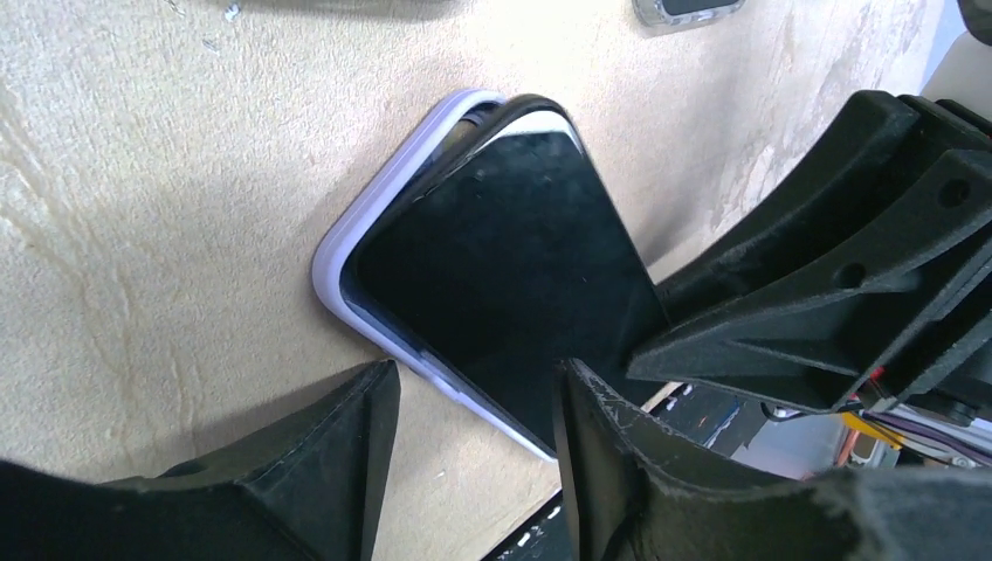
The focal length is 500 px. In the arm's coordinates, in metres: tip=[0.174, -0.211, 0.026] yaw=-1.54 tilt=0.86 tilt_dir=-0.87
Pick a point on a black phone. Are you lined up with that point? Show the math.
Black phone: at (502, 269)
Spot straight below the gripper: (459, 359)
Offset right in the picture: about 0.012 m
Offset up in the picture: about 0.028 m
Picture right, in the arm's axes = (cos(yaw), sin(yaw)) = (cos(-1.54), sin(-1.54)) = (0.031, -1.000)
Picture up, in the arm's axes = (-sin(yaw), cos(yaw)) = (1.000, 0.031)
Move = offset right * picture right + offset up * picture up = 0.012 * (0.031, -1.000) + 0.028 * (1.000, 0.031) = (0.028, -0.011) m
New position = tip + move = (0.174, -0.211) + (0.028, -0.011) = (0.202, -0.222) m
Distance to move = sqrt(0.028^2 + (-0.011)^2) = 0.030 m
Lined up (within 0.02 m)? 0.030 >= 0.02, so no
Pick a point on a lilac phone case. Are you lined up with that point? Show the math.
Lilac phone case: at (345, 247)
Spot straight below the gripper: (459, 359)
Offset right in the picture: about -0.031 m
Offset up in the picture: about 0.040 m
Picture right, in the arm's axes = (cos(yaw), sin(yaw)) = (cos(-1.54), sin(-1.54)) = (0.031, -1.000)
Picture up, in the arm's axes = (-sin(yaw), cos(yaw)) = (1.000, 0.031)
Move = offset right * picture right + offset up * picture up = -0.031 * (0.031, -1.000) + 0.040 * (1.000, 0.031) = (0.039, 0.032) m
New position = tip + move = (0.174, -0.211) + (0.039, 0.032) = (0.213, -0.179) m
Distance to move = sqrt(0.039^2 + 0.032^2) = 0.050 m
Lined up (within 0.02 m)? 0.050 >= 0.02, so no
